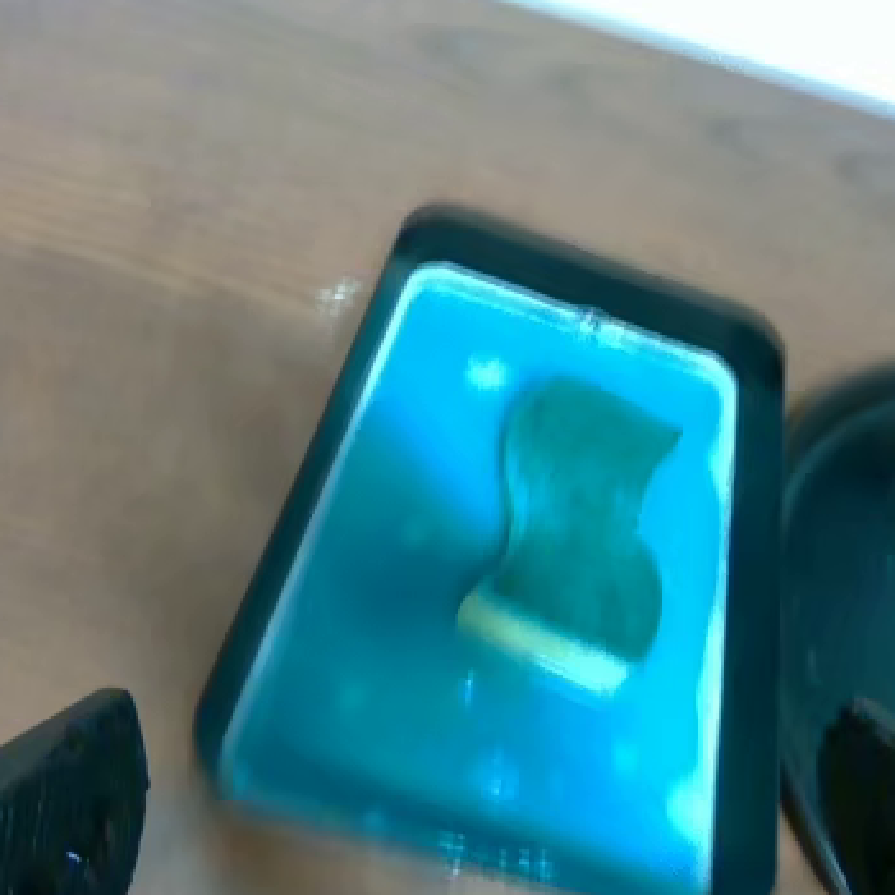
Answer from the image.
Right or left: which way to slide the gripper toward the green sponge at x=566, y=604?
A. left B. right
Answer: B.
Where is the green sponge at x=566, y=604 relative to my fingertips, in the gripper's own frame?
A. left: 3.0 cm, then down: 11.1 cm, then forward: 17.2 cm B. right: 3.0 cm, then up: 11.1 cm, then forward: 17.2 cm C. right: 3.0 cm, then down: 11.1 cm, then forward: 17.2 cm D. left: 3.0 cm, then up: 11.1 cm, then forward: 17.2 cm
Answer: C.
